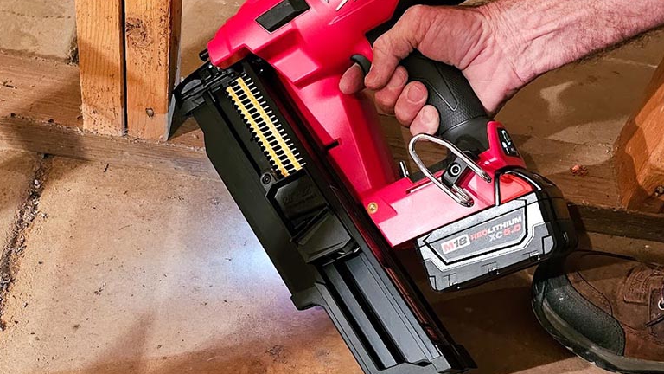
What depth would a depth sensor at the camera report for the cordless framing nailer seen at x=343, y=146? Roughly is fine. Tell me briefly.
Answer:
About 94 cm from the camera.
